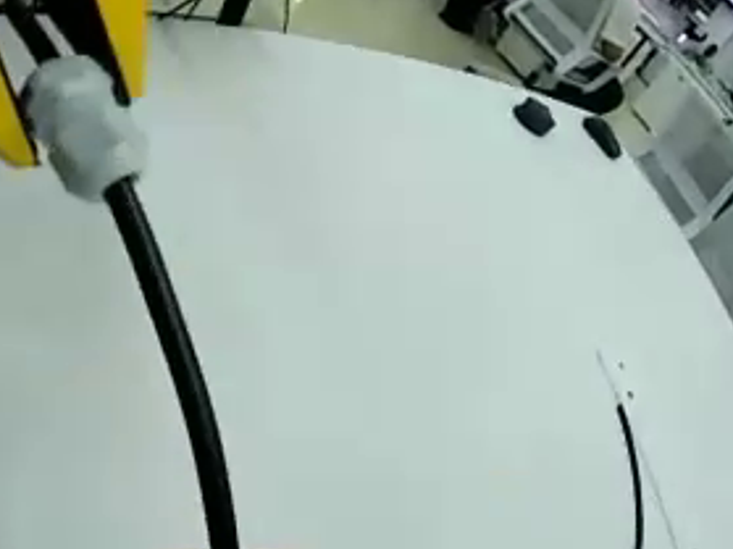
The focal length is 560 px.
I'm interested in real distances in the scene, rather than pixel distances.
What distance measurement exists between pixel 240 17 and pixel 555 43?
2.208 meters

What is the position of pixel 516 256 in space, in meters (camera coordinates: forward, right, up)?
(0.551, 0.153, 0.020)

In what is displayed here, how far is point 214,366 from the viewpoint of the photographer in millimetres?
306

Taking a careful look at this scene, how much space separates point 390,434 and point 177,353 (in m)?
0.257

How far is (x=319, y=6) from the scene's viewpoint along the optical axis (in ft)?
8.283

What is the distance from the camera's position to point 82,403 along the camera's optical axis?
0.252 metres

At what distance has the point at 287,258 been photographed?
38.6 cm

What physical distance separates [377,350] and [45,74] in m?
0.308

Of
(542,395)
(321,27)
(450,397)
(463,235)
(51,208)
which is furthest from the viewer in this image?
(321,27)

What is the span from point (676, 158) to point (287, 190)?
217.0 cm

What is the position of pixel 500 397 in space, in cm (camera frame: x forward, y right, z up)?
(41.8, 10.7, -9.3)

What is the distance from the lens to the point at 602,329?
568mm

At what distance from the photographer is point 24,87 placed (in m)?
0.094

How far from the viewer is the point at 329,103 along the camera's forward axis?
54.2 centimetres

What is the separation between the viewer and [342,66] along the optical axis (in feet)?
1.994

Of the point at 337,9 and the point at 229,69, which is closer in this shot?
the point at 229,69

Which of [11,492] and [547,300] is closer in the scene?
[11,492]
